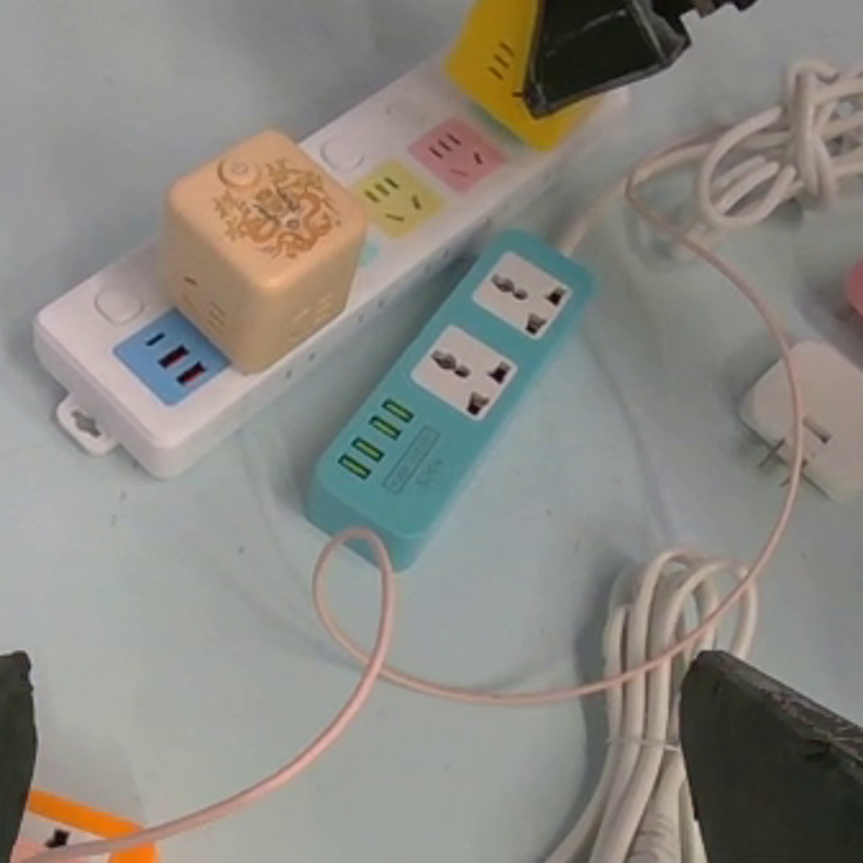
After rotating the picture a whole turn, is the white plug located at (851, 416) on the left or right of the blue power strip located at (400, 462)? right
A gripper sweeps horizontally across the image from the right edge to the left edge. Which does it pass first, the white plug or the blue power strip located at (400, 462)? the white plug
